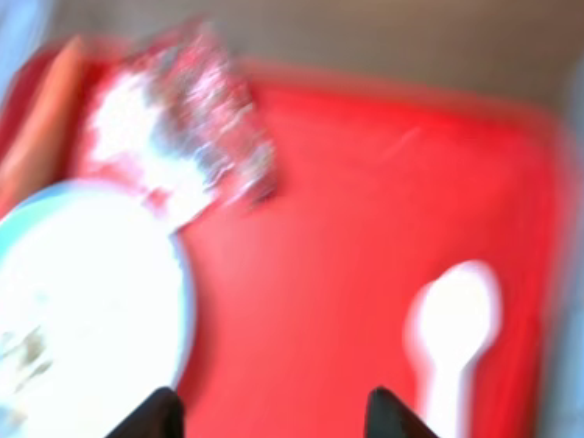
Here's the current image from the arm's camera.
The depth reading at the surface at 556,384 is 0.274 m.
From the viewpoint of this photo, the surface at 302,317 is 0.317 m away.
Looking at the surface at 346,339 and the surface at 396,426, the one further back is the surface at 346,339.
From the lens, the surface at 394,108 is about 0.333 m away.
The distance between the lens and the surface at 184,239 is 0.346 m.
